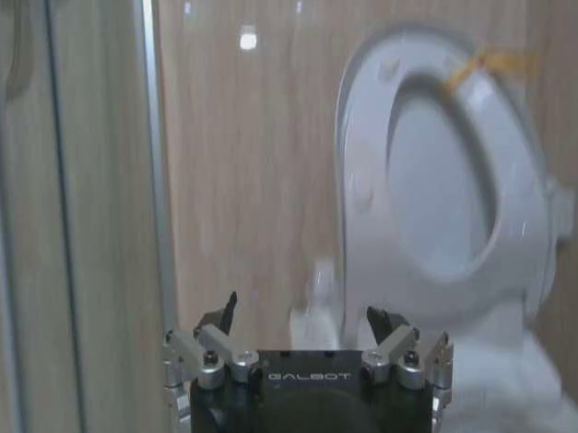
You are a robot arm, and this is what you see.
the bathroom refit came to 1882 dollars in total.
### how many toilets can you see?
just one

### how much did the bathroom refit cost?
1882 dollars

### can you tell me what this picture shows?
a black and silver robot gripper is in front of a white toilet with its seat up, next to a shiny beige wall.

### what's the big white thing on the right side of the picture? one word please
toilet

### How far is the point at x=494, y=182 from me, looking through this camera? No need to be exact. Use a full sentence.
The distance from the camera to the point at x=494, y=182 is 550 mm.

